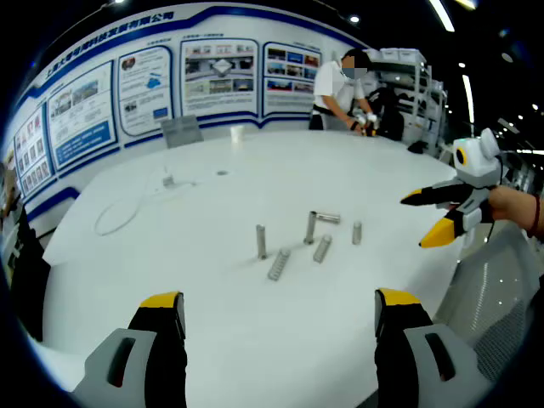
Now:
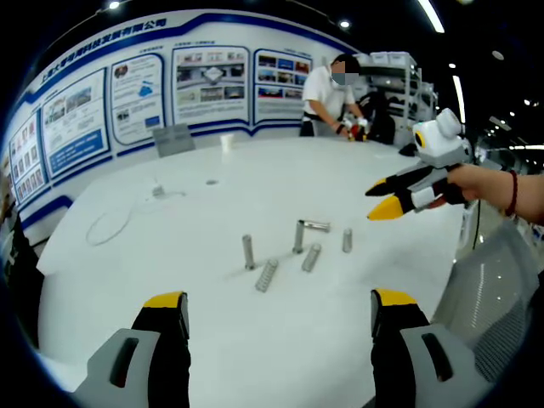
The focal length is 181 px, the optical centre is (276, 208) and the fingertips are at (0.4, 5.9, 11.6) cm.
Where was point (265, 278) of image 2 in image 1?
[277, 267]
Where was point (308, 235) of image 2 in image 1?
[320, 226]
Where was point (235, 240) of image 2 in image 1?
[247, 230]
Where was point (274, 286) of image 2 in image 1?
[286, 276]
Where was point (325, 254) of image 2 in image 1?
[336, 245]
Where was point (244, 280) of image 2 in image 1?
[256, 269]
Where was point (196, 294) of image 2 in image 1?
[205, 285]
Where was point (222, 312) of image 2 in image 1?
[233, 301]
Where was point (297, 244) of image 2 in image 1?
[309, 235]
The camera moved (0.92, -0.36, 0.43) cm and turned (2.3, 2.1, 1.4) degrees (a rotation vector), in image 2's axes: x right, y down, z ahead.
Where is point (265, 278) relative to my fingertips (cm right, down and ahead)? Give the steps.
Match in image 1: (277, 267)
Lens distortion: small
Without the rotation = (277, 267) rotated by (-2.3, -2.1, -1.4) degrees = (272, 275)
Disparity in x = 272 − 265 = 7 px, too small to triangulate
Depth ≈ 23.7 cm
Right of the camera ≈ -1.5 cm
Down from the camera ≈ 9.7 cm
Offset = (right, down, depth) − fingertips = (-1.5, 9.7, 23.7) − (0.4, 5.9, 11.6) = (-1.9, 3.8, 12.1) cm
Between the fingers? no
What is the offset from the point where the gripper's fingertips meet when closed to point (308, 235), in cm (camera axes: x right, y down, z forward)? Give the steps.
Match in image 1: (320, 226)
Lens distortion: small
Without the rotation = (320, 226) rotated by (-2.3, -2.1, -1.4) degrees = (314, 232)
Disparity in x = 314 − 308 = 6 px, too small to triangulate
Depth ≈ 32.4 cm
Right of the camera ≈ 5.9 cm
Down from the camera ≈ 4.9 cm
Offset = (right, down, depth) − fingertips = (5.9, 4.9, 32.4) − (0.4, 5.9, 11.6) = (5.5, -1.0, 20.8) cm
Between the fingers? no
